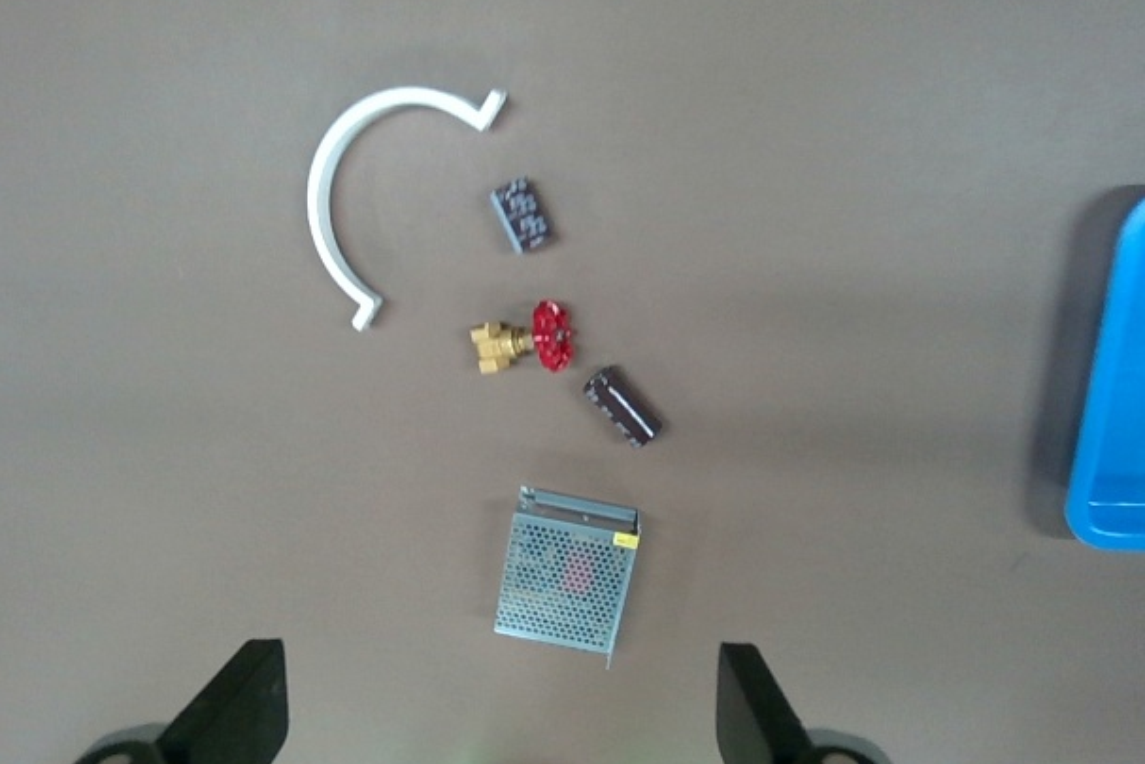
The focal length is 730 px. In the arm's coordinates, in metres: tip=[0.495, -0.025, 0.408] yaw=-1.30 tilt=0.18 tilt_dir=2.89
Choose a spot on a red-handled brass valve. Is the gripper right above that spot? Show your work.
Red-handled brass valve: at (500, 342)
Spot straight below the gripper: (580, 357)
Offset right in the image ~ -0.058 m
Offset up in the image ~ 0.017 m
Image right, in the arm's axes = (cos(yaw), sin(yaw)) = (cos(-1.30), sin(-1.30)) = (0.267, -0.964)
Image up, in the arm's axes = (-sin(yaw), cos(yaw)) = (0.964, 0.267)
Move = offset right * image right + offset up * image up = -0.058 * (0.267, -0.964) + 0.017 * (0.964, 0.267) = (0.001, 0.060) m
Goal = tip + move = (0.495, -0.025) + (0.001, 0.060) = (0.496, 0.035) m
Distance to move = sqrt(0.001**2 + 0.060**2) = 0.060 m
Lined up (within 0.02 m)? 0.060 >= 0.02, so no
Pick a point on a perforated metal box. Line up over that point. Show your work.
Perforated metal box: at (572, 548)
Spot straight below the gripper: (580, 357)
Offset right in the image ~ -0.007 m
Offset up in the image ~ -0.145 m
Image right, in the arm's axes = (cos(yaw), sin(yaw)) = (cos(-1.30), sin(-1.30)) = (0.267, -0.964)
Image up, in the arm's axes = (-sin(yaw), cos(yaw)) = (0.964, 0.267)
Move = offset right * image right + offset up * image up = -0.007 * (0.267, -0.964) + (-0.145) * (0.964, 0.267) = (-0.142, -0.032) m
Goal = tip + move = (0.495, -0.025) + (-0.142, -0.032) = (0.353, -0.057) m
Distance to move = sqrt((-0.142)**2 + (-0.032)**2) = 0.146 m
Already lined up (within 0.02 m)? 0.146 >= 0.02, so no
